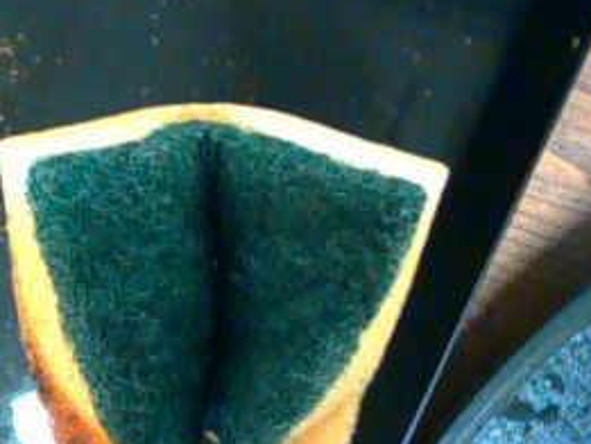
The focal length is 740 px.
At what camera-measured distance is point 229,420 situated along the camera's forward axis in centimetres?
8.2

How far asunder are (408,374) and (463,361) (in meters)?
0.030

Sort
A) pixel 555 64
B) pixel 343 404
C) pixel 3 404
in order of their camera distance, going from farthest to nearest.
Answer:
pixel 3 404 > pixel 555 64 > pixel 343 404

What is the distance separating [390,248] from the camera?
0.303ft

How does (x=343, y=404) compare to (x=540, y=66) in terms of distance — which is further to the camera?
(x=540, y=66)

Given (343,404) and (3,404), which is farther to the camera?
(3,404)

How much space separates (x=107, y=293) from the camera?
87mm

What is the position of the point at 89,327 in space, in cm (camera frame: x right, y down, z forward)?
(-2.5, 1.3, 8.5)

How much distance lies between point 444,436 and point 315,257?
12.3 cm

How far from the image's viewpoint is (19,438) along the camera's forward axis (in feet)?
0.671

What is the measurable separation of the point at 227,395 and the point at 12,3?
15.1 centimetres

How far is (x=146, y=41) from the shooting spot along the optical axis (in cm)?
19.7

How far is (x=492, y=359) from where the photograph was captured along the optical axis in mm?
219

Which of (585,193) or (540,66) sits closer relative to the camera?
(540,66)

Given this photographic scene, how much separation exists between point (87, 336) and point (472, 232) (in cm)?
12.4

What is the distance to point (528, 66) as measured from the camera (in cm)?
19.7

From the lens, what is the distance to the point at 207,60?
0.199 metres

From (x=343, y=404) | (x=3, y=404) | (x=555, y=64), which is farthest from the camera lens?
(x=3, y=404)

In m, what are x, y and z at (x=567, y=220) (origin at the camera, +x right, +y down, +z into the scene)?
(0.074, 0.000, 0.217)

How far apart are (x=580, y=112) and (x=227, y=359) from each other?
16.0 cm

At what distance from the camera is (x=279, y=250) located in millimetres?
92

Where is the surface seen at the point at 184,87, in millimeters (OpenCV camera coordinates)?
(-31, -37, 199)

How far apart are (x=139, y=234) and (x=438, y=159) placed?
131 millimetres
